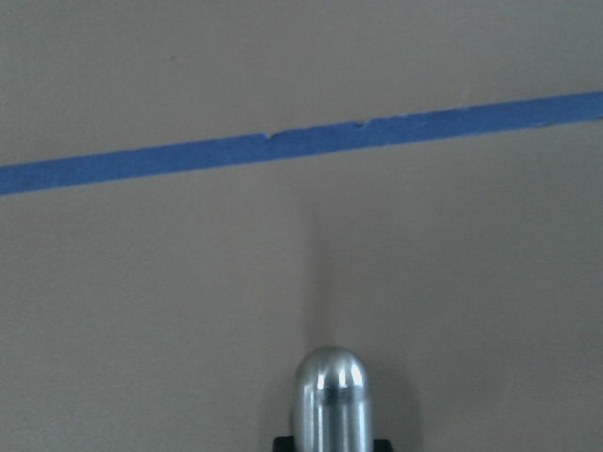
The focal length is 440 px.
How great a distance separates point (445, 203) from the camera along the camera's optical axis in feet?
0.568

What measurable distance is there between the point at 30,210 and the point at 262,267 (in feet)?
0.302

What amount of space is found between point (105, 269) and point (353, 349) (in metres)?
0.101

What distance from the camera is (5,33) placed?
0.169 meters

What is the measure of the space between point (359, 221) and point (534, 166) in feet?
0.242

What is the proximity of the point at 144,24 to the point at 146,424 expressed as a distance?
155 millimetres

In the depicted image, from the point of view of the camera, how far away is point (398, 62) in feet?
0.571

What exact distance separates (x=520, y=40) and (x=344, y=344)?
141 mm

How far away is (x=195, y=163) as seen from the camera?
0.559ft

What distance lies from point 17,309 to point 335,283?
0.124 meters

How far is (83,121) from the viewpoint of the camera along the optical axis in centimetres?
17.0

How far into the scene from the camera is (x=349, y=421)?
0.485ft

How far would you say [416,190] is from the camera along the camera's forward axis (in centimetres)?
17.3

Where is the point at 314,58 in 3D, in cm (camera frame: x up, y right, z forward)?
(6.7, 0.5, 17.3)

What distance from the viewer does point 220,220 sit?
0.558 feet

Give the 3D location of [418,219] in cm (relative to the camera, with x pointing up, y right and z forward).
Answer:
(0.3, 4.6, 17.3)

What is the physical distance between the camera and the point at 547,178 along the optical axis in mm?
175

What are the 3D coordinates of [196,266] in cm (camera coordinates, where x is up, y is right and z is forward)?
(-1.5, -4.1, 17.0)
